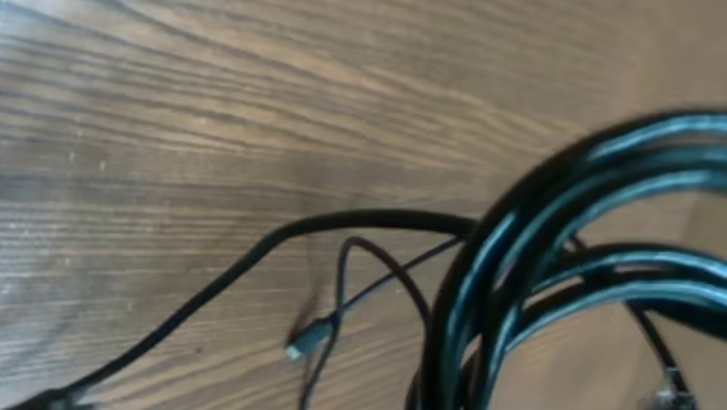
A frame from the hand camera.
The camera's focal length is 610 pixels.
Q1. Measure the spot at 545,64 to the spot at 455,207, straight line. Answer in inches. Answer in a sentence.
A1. A straight line from the spot at 545,64 to the spot at 455,207 would be 5.3 inches long.

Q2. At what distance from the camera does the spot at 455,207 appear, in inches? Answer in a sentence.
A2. The estimated depth of the spot at 455,207 from the camera is 17.4 inches.

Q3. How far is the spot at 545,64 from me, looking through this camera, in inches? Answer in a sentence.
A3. The spot at 545,64 appears at a camera distance of 18.4 inches.

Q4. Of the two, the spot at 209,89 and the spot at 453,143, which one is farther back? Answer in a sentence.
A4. Comparing the spot at 453,143 and the spot at 209,89, the more distant object is the spot at 453,143.

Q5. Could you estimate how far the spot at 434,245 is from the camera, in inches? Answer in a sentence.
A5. As far as I can tell, the spot at 434,245 is 17.3 inches from the camera.

